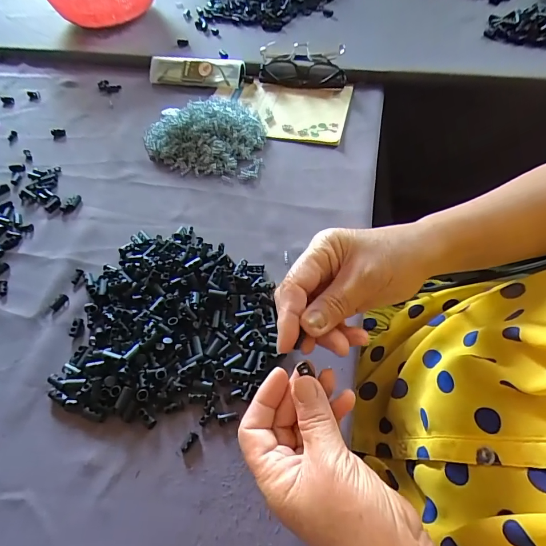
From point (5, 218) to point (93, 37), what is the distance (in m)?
0.44

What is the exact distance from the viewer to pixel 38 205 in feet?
1.52

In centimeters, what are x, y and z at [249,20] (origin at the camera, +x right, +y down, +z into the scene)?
(-4.2, -46.2, 67.6)

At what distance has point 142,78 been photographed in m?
0.62

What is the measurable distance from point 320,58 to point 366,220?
0.31 metres

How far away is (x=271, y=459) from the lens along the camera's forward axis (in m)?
0.23

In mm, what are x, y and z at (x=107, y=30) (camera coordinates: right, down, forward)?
(-308, -450, 684)

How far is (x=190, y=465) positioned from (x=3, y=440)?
0.535ft

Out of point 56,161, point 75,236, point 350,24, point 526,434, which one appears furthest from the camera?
point 350,24

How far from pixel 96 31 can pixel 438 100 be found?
0.62 meters

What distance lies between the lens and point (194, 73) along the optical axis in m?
0.59

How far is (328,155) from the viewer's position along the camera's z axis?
1.595 ft

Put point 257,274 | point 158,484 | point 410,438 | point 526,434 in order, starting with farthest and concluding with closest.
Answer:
point 257,274, point 410,438, point 158,484, point 526,434

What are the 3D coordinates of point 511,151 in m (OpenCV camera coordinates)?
(0.408, -0.209, 0.632)

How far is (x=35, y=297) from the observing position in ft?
1.30

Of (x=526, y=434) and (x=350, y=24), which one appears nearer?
(x=526, y=434)

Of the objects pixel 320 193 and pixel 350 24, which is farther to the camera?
pixel 350 24

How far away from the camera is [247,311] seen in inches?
14.00

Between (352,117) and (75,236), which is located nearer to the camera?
(75,236)

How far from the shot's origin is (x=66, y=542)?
27.0 centimetres

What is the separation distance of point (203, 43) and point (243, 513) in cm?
68.9

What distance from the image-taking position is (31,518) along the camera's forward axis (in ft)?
0.92

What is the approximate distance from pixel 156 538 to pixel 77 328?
0.20m
